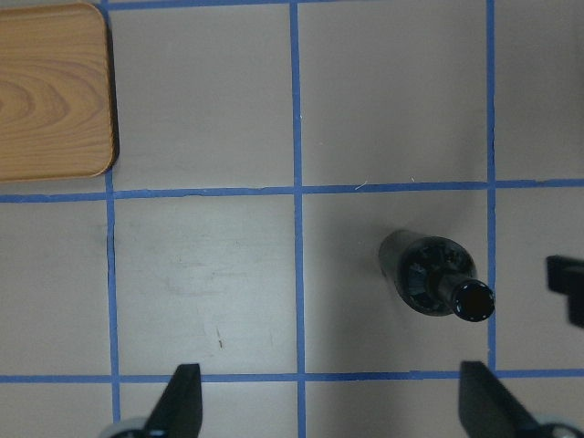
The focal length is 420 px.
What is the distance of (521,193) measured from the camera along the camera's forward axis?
525 mm

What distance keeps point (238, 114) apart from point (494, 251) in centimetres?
36.4

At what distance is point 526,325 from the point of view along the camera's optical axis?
1.738 feet

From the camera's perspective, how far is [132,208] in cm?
54.0

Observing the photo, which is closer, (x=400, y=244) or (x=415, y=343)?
(x=400, y=244)

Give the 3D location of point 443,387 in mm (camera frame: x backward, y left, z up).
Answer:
(-535, -188, -215)

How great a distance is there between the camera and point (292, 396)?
0.540 m

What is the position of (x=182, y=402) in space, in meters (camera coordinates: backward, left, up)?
(-0.123, 0.033, -0.054)

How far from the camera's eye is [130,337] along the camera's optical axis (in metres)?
0.544

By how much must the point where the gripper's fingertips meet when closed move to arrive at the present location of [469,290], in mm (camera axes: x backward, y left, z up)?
(-150, -116, 5)

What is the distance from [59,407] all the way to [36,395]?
0.115ft

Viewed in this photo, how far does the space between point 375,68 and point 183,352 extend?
43.4 centimetres

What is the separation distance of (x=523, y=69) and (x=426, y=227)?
0.228 metres

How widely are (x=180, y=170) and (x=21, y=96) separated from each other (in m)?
0.225

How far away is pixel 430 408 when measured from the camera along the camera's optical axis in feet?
1.758

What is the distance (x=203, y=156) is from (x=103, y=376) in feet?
1.029

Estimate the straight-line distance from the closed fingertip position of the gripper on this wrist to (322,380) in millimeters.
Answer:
407

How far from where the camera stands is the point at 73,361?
0.547m

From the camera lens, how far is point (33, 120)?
53.7 centimetres

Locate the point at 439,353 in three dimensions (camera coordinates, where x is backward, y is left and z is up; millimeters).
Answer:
(-534, -181, -171)

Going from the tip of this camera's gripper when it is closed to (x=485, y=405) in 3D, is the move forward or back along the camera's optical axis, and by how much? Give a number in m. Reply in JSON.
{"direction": "back", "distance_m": 0.035}

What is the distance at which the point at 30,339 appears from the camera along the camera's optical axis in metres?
0.548

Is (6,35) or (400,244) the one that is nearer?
(400,244)

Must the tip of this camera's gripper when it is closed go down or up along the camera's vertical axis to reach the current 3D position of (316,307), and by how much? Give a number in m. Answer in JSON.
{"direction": "down", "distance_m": 0.056}

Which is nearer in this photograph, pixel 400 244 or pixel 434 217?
pixel 400 244
